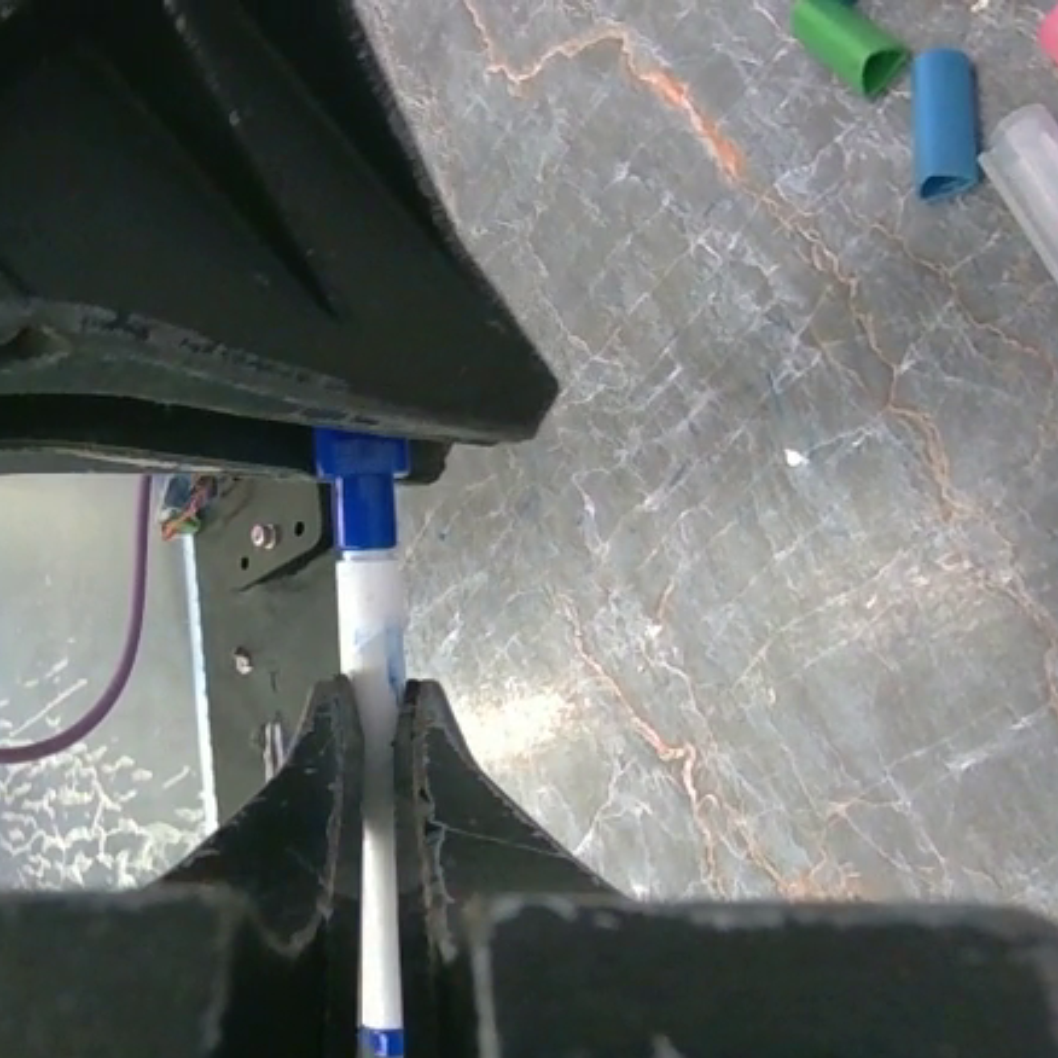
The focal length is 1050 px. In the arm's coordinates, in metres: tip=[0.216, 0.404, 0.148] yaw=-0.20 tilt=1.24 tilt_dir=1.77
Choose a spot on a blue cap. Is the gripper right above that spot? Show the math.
Blue cap: pixel (940, 78)
Going straight down, the gripper lands at: (843, 723)
Error right in the image ≈ 0.039 m
Error up in the image ≈ 0.140 m
Image right, in the arm's axes = (cos(yaw), sin(yaw)) = (cos(-0.20), sin(-0.20)) = (0.980, -0.199)
Image up, in the arm's axes = (-sin(yaw), cos(yaw)) = (0.199, 0.980)
Move = error right × image right + error up × image up = 0.039 × (0.980, -0.199) + 0.140 × (0.199, 0.980) = (0.066, 0.129) m
Target = tip + move = (0.216, 0.404) + (0.066, 0.129) = (0.282, 0.533) m
Distance to move = √(0.066² + 0.129²) = 0.145 m
Lined up (within 0.02 m)? 0.145 ≥ 0.02, so no
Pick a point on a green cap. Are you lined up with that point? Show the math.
Green cap: pixel (841, 47)
Going straight down, the gripper lands at: (843, 723)
Error right in the image ≈ 0.018 m
Error up in the image ≈ 0.160 m
Image right, in the arm's axes = (cos(yaw), sin(yaw)) = (cos(-0.20), sin(-0.20)) = (0.980, -0.199)
Image up, in the arm's axes = (-sin(yaw), cos(yaw)) = (0.199, 0.980)
Move = error right × image right + error up × image up = 0.018 × (0.980, -0.199) + 0.160 × (0.199, 0.980) = (0.049, 0.153) m
Target = tip + move = (0.216, 0.404) + (0.049, 0.153) = (0.265, 0.557) m
Distance to move = √(0.049² + 0.153²) = 0.161 m
Lined up (within 0.02 m)? 0.161 ≥ 0.02, so no
